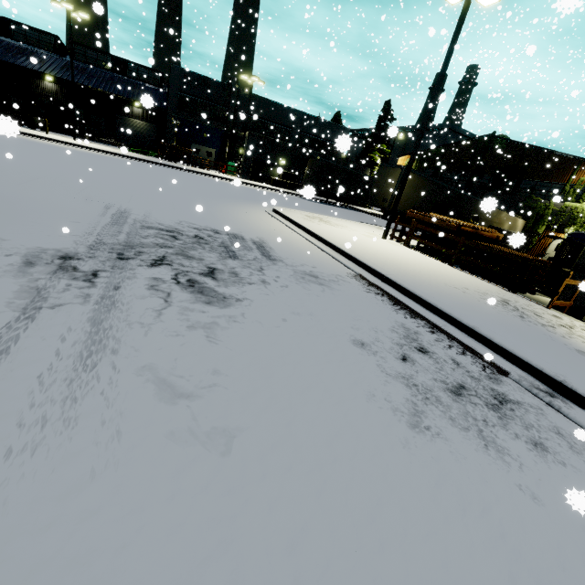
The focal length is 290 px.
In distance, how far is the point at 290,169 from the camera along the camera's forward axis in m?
35.7

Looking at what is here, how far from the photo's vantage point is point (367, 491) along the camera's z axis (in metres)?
2.29

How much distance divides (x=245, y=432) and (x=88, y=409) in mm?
1286

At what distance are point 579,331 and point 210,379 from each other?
351 inches

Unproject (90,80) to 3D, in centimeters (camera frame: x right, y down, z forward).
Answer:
(-2326, -2442, 3375)

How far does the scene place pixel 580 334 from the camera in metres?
6.95

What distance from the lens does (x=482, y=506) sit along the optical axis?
7.84 feet

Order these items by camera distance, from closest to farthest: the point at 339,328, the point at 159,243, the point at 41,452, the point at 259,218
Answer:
the point at 41,452
the point at 339,328
the point at 159,243
the point at 259,218

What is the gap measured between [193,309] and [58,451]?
2378 mm

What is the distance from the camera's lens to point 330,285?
6.73 m

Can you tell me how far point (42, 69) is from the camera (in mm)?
31391

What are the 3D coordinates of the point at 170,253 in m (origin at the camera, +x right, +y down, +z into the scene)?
(-2.58, -0.82, 6.18)

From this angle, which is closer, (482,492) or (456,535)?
(456,535)

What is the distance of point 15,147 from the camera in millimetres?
15539

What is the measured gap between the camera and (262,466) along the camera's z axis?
228 centimetres

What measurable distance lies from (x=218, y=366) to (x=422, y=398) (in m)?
2.49

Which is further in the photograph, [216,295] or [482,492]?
[216,295]

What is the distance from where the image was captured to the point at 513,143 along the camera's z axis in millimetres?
27125

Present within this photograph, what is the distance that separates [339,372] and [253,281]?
2.82 metres

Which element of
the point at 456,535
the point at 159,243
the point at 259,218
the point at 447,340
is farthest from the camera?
the point at 259,218

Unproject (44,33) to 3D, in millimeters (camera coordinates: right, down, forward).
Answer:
(-30332, -31672, 35750)

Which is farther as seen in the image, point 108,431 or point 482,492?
point 482,492

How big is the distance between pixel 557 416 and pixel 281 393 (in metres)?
3.82
